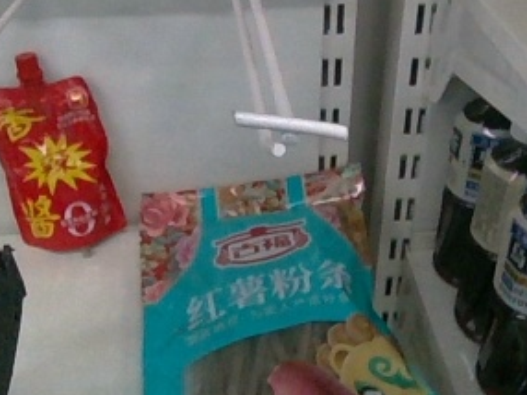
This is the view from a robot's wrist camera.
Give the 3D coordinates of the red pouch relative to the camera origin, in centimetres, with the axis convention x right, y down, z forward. [-17.0, 2.5, 61.6]
